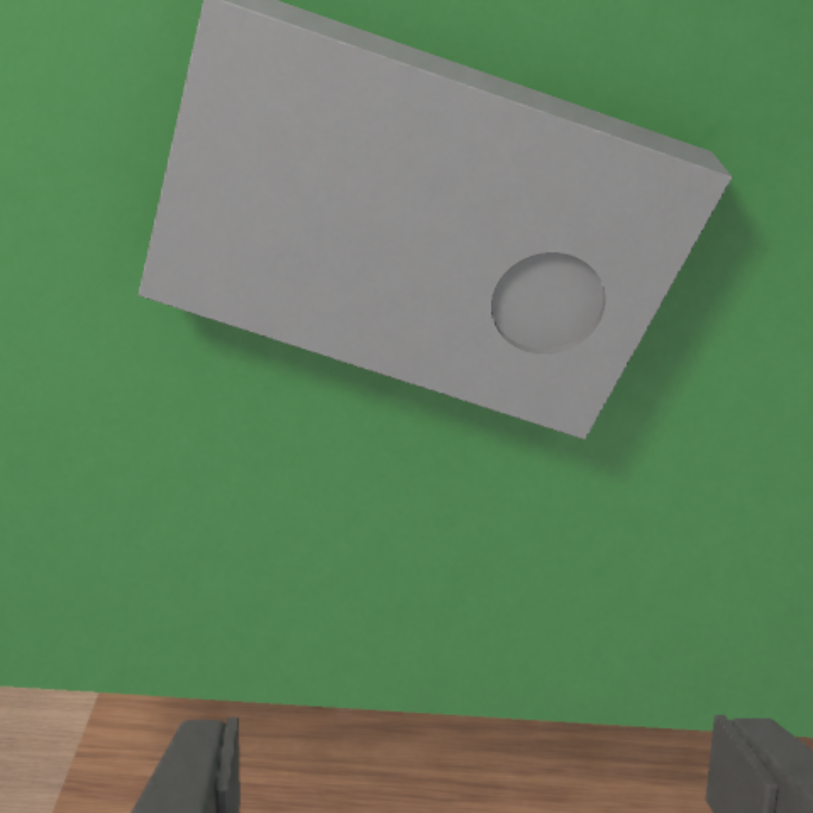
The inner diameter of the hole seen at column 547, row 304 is 0.035m.
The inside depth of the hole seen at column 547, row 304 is 0.004m.
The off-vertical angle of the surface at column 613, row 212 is 90°.
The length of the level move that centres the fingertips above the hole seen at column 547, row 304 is 0.038m.
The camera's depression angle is 59°.
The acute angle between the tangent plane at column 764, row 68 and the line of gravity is 90°.
